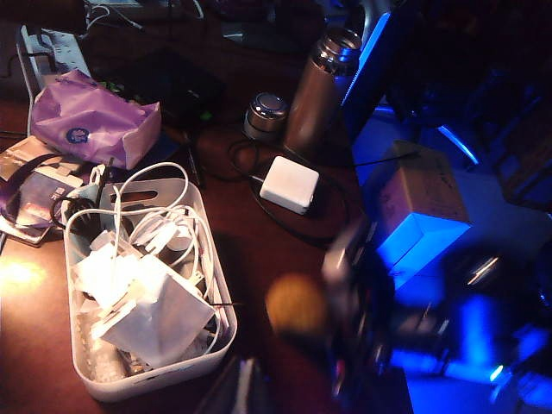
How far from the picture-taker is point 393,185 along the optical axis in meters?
0.717

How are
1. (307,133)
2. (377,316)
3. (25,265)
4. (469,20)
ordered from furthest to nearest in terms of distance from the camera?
(469,20), (307,133), (25,265), (377,316)

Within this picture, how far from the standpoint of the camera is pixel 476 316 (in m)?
0.285

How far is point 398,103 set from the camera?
1.898 metres

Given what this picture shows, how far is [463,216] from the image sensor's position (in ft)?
2.228

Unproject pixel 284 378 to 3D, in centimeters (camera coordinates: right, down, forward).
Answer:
(0.1, 20.4, 47.0)

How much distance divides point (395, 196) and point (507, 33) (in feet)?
5.377

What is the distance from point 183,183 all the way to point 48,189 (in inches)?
7.11

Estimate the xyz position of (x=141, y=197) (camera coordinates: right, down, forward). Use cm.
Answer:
(-18.5, -1.4, 50.9)

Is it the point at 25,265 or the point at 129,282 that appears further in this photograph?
the point at 25,265

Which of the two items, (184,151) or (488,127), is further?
(488,127)

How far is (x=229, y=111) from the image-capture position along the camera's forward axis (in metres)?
0.717

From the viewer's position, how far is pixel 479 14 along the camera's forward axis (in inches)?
78.26

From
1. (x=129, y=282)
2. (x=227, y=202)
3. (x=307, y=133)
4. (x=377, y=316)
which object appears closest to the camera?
(x=377, y=316)

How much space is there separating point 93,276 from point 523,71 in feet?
5.905

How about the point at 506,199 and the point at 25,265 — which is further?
the point at 506,199

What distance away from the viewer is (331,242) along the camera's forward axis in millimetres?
603

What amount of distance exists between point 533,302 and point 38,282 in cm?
49.3

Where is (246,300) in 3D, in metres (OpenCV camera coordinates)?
(-0.049, 0.122, 0.514)

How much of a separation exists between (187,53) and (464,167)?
1.839 metres

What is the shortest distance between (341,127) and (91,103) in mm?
453

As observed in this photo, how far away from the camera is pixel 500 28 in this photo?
1.880 metres

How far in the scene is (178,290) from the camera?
1.240 feet
